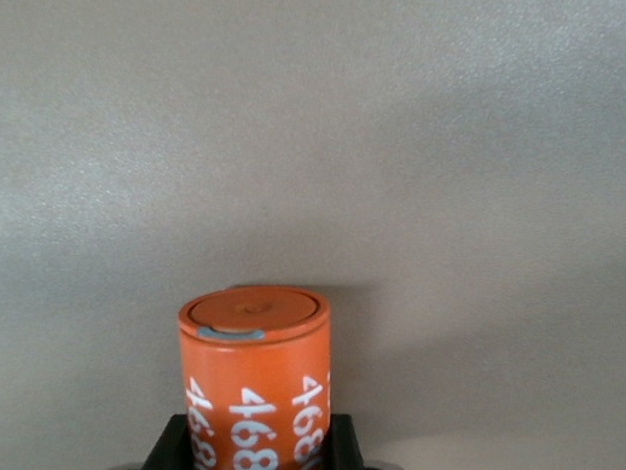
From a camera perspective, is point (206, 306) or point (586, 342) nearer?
point (206, 306)

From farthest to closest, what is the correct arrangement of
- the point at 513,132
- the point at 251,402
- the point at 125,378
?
the point at 125,378, the point at 513,132, the point at 251,402

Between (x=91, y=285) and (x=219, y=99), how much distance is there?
0.079 meters

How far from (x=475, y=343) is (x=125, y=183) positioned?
129 mm

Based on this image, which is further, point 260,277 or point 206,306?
point 260,277

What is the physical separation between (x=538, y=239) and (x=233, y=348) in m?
0.102

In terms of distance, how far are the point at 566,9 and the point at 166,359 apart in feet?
0.553

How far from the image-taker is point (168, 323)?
163 mm

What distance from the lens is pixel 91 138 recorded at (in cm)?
15.4

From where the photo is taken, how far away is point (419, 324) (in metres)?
0.157

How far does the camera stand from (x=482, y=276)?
6.05 inches

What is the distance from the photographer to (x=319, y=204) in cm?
15.3

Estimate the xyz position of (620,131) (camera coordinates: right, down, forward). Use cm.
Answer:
(9.1, -3.1, 14.5)

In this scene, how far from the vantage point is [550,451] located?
162 mm

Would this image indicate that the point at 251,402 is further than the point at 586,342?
No

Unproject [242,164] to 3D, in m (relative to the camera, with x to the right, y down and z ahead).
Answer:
(-0.023, -0.023, 0.153)

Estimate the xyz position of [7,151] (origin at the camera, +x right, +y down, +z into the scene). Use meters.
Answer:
(-0.105, -0.029, 0.156)

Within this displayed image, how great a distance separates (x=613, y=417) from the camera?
15.9 centimetres

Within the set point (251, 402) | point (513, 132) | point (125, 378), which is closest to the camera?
point (251, 402)

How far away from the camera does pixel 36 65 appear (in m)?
0.151

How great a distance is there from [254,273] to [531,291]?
0.298 ft

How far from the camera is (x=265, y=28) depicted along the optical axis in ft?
0.479

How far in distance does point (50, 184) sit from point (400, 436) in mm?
151
